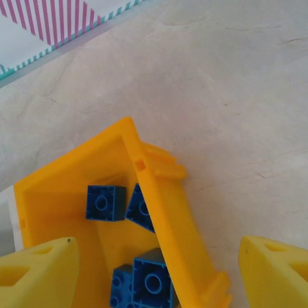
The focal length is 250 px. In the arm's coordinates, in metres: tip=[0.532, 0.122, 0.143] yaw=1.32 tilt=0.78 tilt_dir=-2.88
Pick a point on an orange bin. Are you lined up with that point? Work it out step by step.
Orange bin: pixel (167, 205)
Where the gripper would land if lowered straight down: (224, 225)
Gap right in the picture ≈ -0.025 m
Gap up in the picture ≈ 0.016 m
Picture right, in the arm's axes = (cos(yaw), sin(yaw)) = (cos(1.32), sin(1.32)) = (0.248, 0.969)
Picture up, in the arm's axes = (-sin(yaw), cos(yaw)) = (-0.969, 0.248)
Move = gap right × picture right + gap up × picture up = -0.025 × (0.248, 0.969) + 0.016 × (-0.969, 0.248) = (-0.022, -0.020) m
New position = tip + move = (0.532, 0.122) + (-0.022, -0.020) = (0.510, 0.102) m
Length of the move = √((-0.022)² + (-0.020)²) = 0.030 m
Lined up (within 0.02 m)? 0.030 ≥ 0.02, so no
